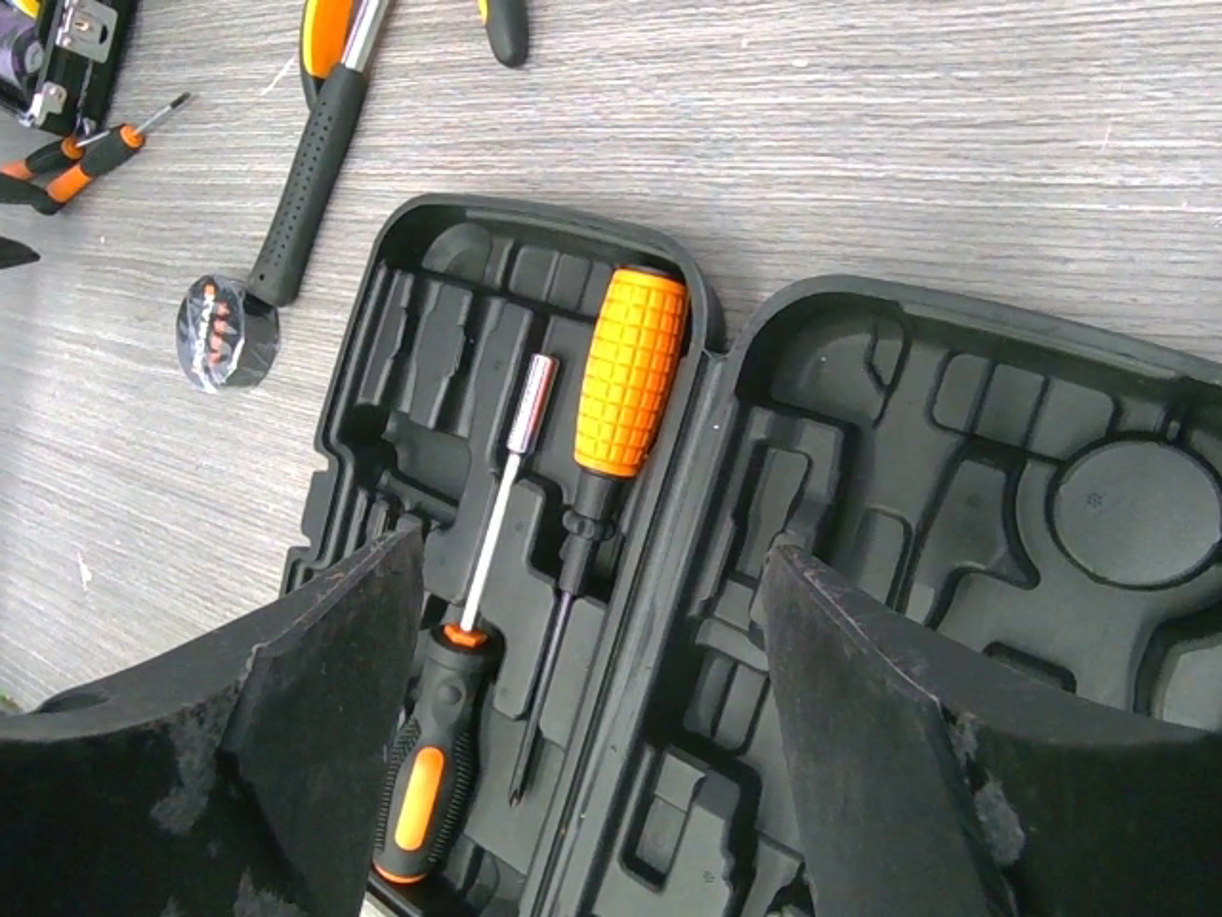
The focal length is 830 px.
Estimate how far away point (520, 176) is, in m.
0.314
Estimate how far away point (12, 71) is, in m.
0.428
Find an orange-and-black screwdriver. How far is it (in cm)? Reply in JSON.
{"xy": [632, 362], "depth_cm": 24.9}
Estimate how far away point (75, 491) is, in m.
0.472
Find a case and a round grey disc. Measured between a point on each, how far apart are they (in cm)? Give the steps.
Case: at (1070, 488), depth: about 20.2 cm
Round grey disc: at (1138, 497), depth: about 19.4 cm
Gap across the image: about 1.2 cm
Depth gap = 20.2 - 19.4 = 0.8 cm
Straight-line distance = sqrt(gap across the image^2 + depth gap^2) = sqrt(1.2^2 + 0.8^2) = 1.4 cm
